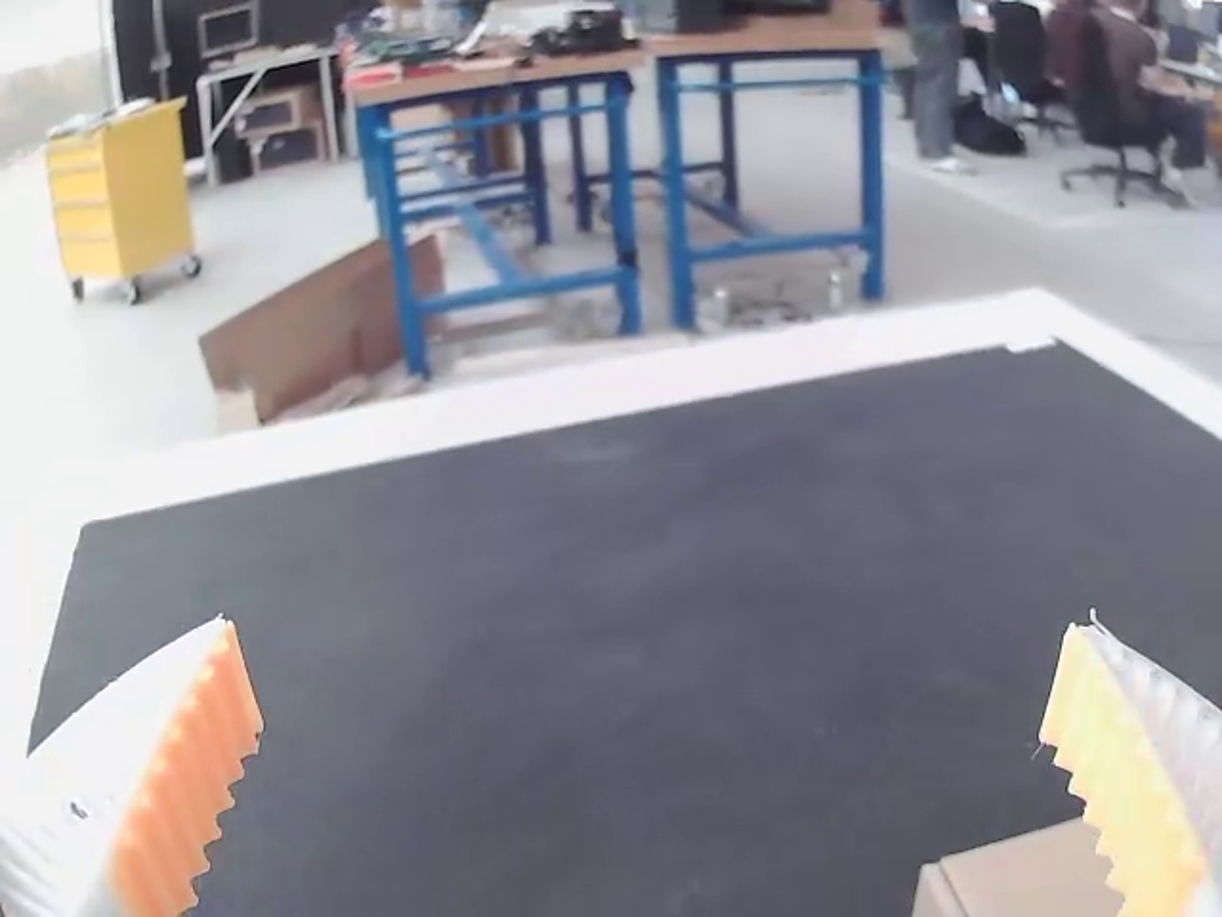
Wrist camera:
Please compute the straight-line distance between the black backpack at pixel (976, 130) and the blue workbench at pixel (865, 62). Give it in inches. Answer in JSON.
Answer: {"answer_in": 128.1}
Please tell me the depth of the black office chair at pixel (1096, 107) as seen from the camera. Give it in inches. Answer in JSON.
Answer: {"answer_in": 201.2}
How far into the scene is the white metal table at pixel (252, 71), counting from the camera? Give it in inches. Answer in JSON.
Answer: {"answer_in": 278.1}
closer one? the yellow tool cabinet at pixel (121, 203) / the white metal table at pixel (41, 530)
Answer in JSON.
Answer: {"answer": "white metal table"}
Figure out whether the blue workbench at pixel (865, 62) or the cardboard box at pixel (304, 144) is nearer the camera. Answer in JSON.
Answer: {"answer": "blue workbench"}
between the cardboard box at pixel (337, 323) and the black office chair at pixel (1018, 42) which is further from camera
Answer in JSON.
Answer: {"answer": "black office chair"}
